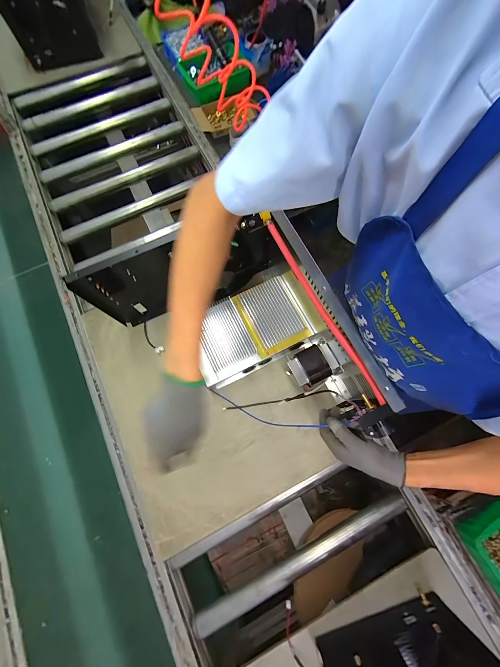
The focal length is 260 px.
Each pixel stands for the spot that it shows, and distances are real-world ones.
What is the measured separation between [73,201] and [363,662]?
1488 mm

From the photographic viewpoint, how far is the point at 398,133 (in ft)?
0.64

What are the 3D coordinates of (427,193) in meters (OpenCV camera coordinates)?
(0.143, -0.113, 0.208)

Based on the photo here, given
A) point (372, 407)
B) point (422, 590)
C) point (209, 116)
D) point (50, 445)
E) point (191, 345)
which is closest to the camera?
point (191, 345)

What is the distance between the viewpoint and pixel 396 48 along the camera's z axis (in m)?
0.16

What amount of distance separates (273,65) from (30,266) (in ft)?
4.24

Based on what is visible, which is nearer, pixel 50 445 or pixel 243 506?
pixel 243 506

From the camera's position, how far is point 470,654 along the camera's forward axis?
1.458 ft

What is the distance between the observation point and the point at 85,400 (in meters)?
0.88

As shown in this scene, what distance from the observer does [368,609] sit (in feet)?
1.92

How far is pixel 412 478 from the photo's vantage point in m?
0.40

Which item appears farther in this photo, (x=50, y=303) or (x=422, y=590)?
(x=50, y=303)

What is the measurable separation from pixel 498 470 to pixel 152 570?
0.75 metres

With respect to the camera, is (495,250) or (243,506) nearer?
(495,250)

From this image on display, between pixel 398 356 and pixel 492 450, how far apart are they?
0.21m

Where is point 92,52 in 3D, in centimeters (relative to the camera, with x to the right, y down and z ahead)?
(-67.7, -121.0, 110.7)

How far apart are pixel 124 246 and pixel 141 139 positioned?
51.5cm

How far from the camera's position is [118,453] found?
2.278ft

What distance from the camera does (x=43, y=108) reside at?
1093 millimetres

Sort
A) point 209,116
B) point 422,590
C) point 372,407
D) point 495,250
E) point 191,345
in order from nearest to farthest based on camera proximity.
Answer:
point 495,250 → point 191,345 → point 372,407 → point 422,590 → point 209,116

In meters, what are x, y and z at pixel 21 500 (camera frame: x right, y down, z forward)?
(-0.663, 0.485, 0.748)

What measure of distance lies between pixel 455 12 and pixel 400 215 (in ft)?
0.40

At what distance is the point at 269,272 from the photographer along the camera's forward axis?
32.76 inches
